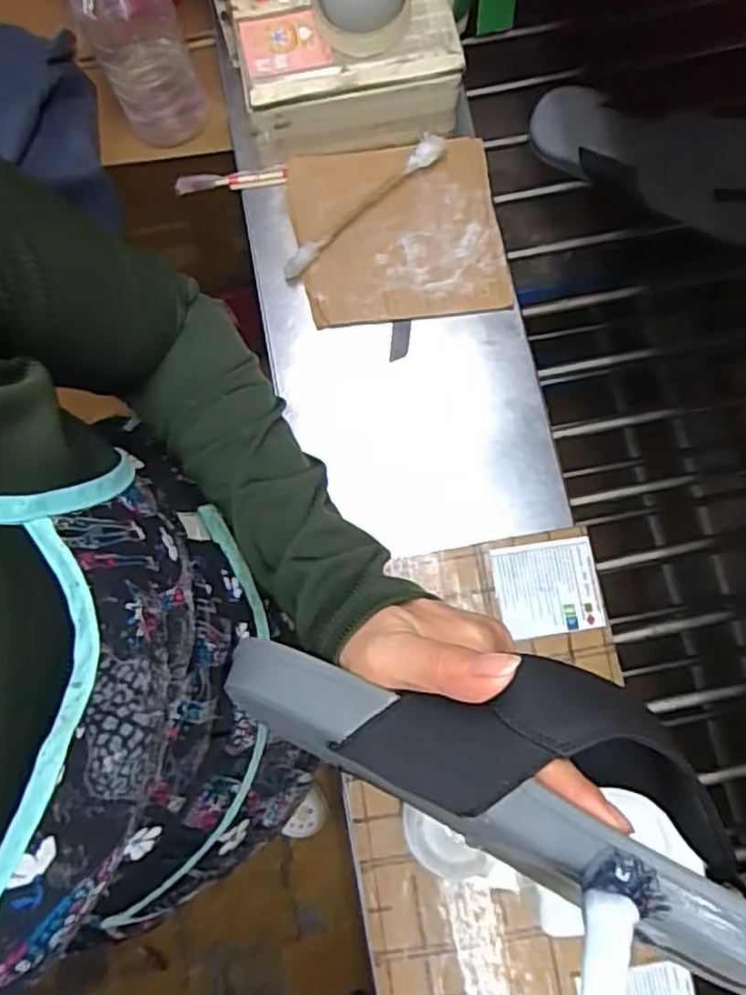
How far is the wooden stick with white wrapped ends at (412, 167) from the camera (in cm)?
64.1
